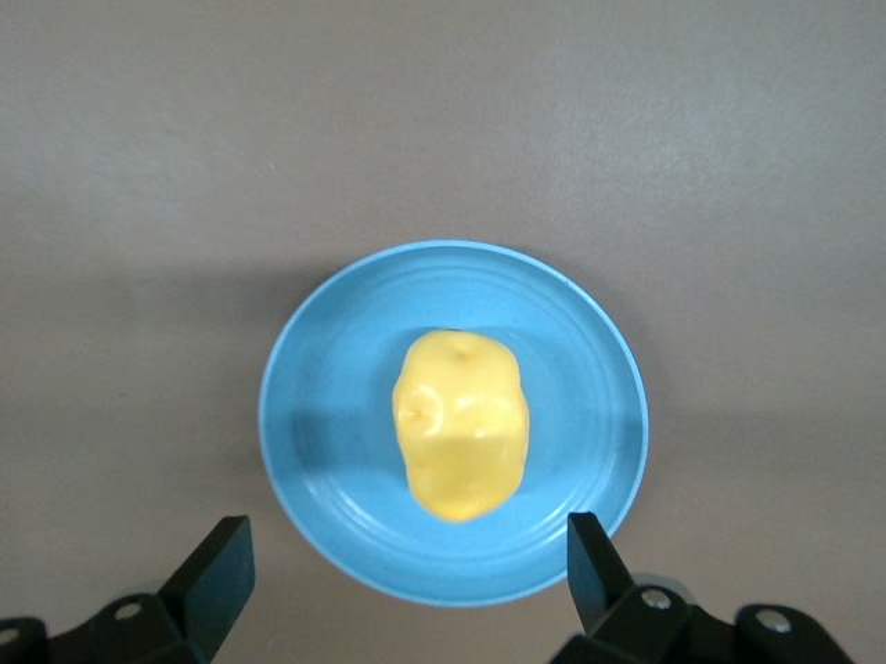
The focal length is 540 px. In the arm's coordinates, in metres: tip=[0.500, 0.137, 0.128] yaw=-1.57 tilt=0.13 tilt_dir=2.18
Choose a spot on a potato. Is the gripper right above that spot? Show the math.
Potato: pixel (460, 422)
Going straight down, the gripper lands at: (438, 436)
Offset right in the picture ≈ 0.010 m
Offset up in the picture ≈ 0.007 m
Picture right, in the arm's axes = (cos(yaw), sin(yaw)) = (cos(-1.57), sin(-1.57)) = (0.001, -1.000)
Picture up, in the arm's axes = (-sin(yaw), cos(yaw)) = (1.000, 0.001)
Move = offset right × picture right + offset up × picture up = 0.010 × (0.001, -1.000) + 0.007 × (1.000, 0.001) = (0.007, -0.010) m
Goal = tip + move = (0.500, 0.137) + (0.007, -0.010) = (0.507, 0.127) m
Distance to move = √(0.007² + (-0.010)²) = 0.012 m
Lined up (within 0.02 m)? 0.012 < 0.02, so yes
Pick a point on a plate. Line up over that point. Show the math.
Plate: pixel (320, 401)
Going straight down, the gripper lands at: (438, 436)
Offset right in the picture ≈ -0.070 m
Offset up in the picture ≈ -0.001 m
Picture right, in the arm's axes = (cos(yaw), sin(yaw)) = (cos(-1.57), sin(-1.57)) = (0.001, -1.000)
Picture up, in the arm's axes = (-sin(yaw), cos(yaw)) = (1.000, 0.001)
Move = offset right × picture right + offset up × picture up = -0.070 × (0.001, -1.000) + (-0.001) × (1.000, 0.001) = (-0.001, 0.070) m
Goal = tip + move = (0.500, 0.137) + (-0.001, 0.070) = (0.499, 0.207) m
Distance to move = √((-0.001)² + 0.070²) = 0.070 m
Lined up before moving (within 0.02 m)? 0.070 ≥ 0.02, so no
